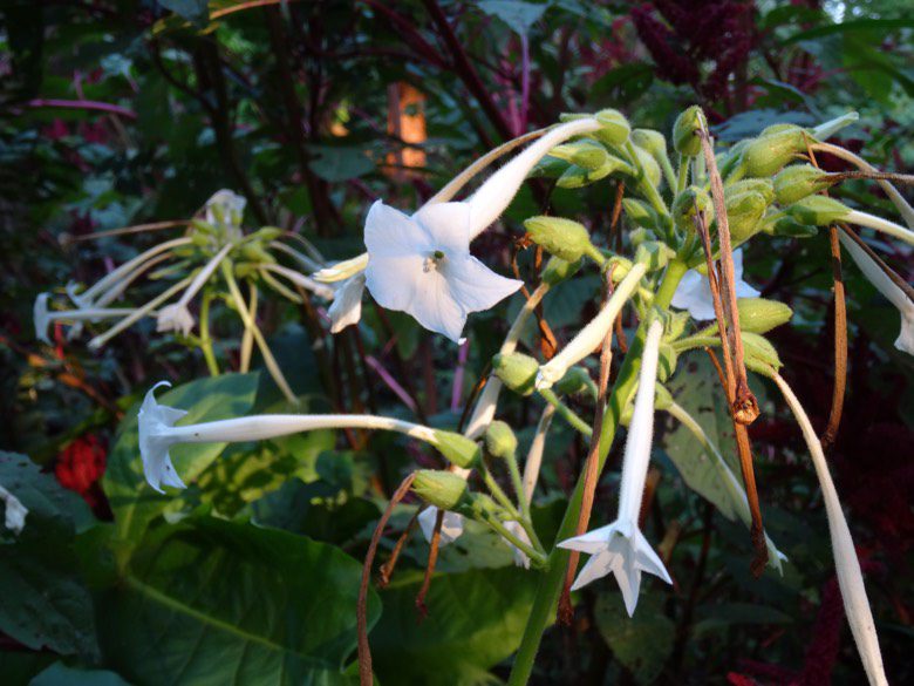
Input: Please tell me the depth of the white flower petal @ [394, 233] as seen from the camera. Reply in plain English.
Output: Relative to the camera, the white flower petal @ [394, 233] sits at a depth of 12.9 inches.
Input: Give me the depth of the surface at [21, 576]. Reply in plain English.
Output: Relative to the camera, the surface at [21, 576] sits at a depth of 17.0 inches.
Input: For this image, is the camera closer to the long white floral tube @ [517, 175] or not, when compared with the large green leaf @ [184, 456]? (yes/no)
Output: yes
Input: Depth to the open white flower @ [625, 529], please. Reply in plain English.
Output: The open white flower @ [625, 529] lies at roughly 12.0 inches from the camera.
Input: The green stem @ [206, 334] is how far from the camera? Reply in plain English.
Output: The range from the camera to the green stem @ [206, 334] is 24.4 inches.
Input: Tell me if the green seed pod @ [560, 237] is farther away than the surface at [259, 266]. (yes/no)
Output: no
